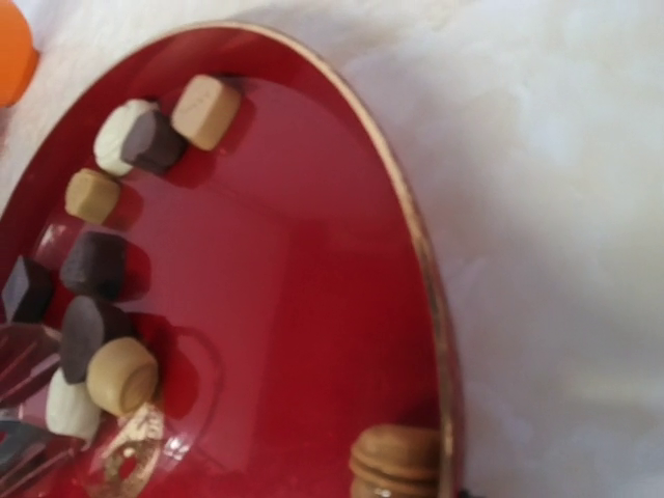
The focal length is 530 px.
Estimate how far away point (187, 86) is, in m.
0.198
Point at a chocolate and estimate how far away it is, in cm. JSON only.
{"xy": [153, 147], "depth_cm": 19.5}
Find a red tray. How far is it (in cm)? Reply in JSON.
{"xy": [286, 301], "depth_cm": 15.2}
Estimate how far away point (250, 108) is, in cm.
18.7
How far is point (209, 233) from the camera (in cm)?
18.3
